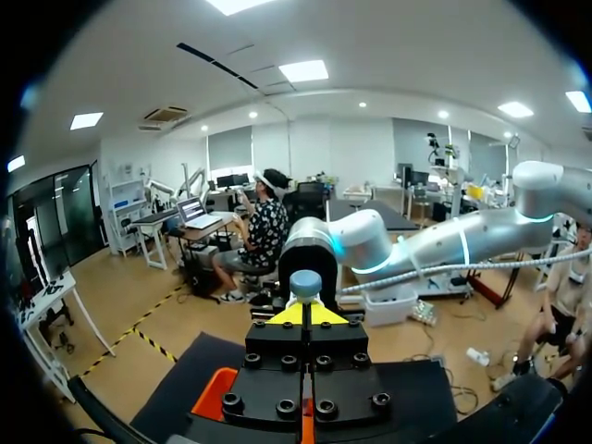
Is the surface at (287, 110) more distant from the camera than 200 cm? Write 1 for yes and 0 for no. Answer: 1
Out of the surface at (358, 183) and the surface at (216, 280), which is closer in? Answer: surface at (216, 280)
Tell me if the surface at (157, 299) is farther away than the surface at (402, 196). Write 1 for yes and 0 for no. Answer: 0
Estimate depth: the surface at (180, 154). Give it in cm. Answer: 431
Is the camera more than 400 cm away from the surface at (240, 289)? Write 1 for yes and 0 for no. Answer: 0
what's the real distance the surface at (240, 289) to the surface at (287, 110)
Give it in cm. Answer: 373
